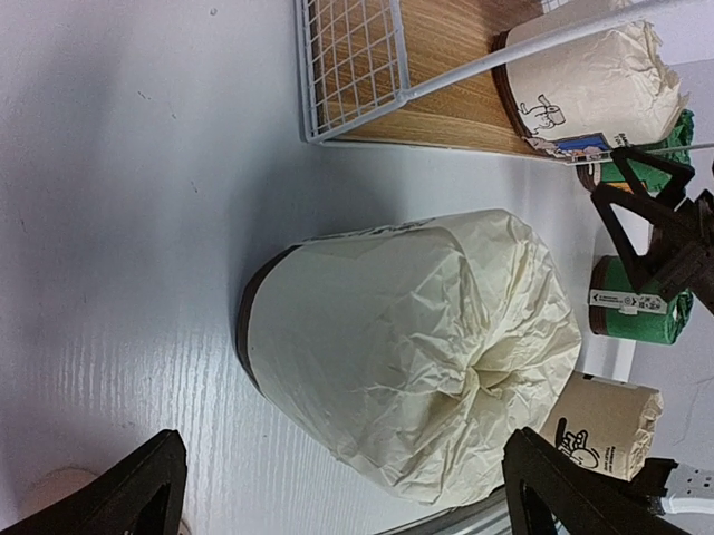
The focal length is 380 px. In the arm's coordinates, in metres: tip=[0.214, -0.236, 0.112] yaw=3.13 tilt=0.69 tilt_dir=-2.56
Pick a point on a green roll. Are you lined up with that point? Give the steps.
Green roll: pixel (650, 328)
Spot straight below the gripper: (223, 350)
Offset right in the picture ~ 0.429 m
Offset up in the picture ~ -0.045 m, ignoring height (the point only appears above the landing spot because of the viewpoint)
Picture right, in the arm's axes = (cos(yaw), sin(yaw)) = (cos(3.13), sin(3.13)) = (-1.000, 0.012)
Picture up, in the arm's axes = (-sin(yaw), cos(yaw)) = (-0.012, -1.000)
Move = offset right * picture right + offset up * picture up = 0.429 * (-1.000, 0.012) + (-0.045) * (-0.012, -1.000) = (-0.428, 0.050) m
Target = tip + move = (0.214, -0.236) + (-0.428, 0.050) = (-0.214, -0.186) m
Length of the move = sqrt((-0.428)**2 + 0.050**2) = 0.431 m
Lined up (within 0.02 m)? 0.431 >= 0.02, so no
